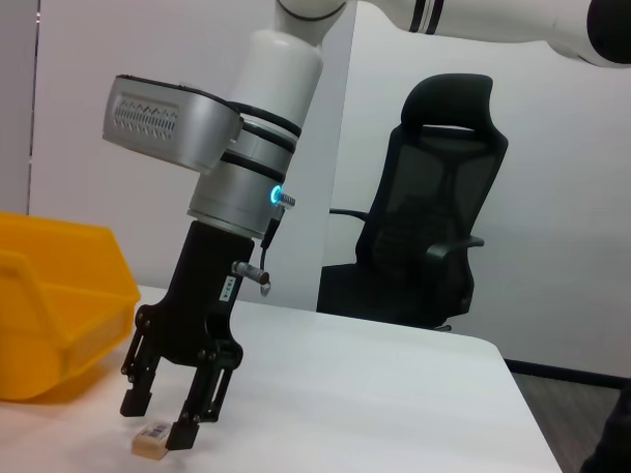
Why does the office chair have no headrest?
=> The office chair does have a headrest, at the top of its backrest.
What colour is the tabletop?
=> The tabletop is white.
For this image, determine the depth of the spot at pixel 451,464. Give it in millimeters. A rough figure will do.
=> The spot at pixel 451,464 appears at a camera distance of 471 millimetres.
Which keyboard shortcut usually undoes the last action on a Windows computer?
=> Ctrl+Z
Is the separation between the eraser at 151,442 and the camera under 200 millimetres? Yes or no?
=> No
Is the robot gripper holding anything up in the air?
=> No, its fingers are open around a small block that is resting on the table.
